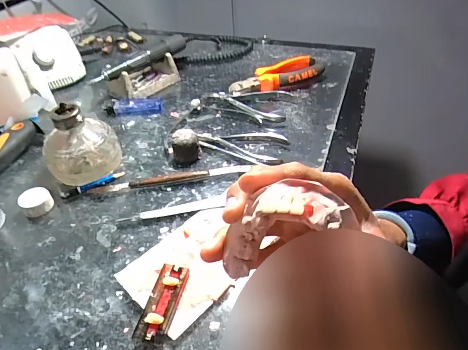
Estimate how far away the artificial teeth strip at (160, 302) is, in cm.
25.9
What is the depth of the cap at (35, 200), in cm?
34.2
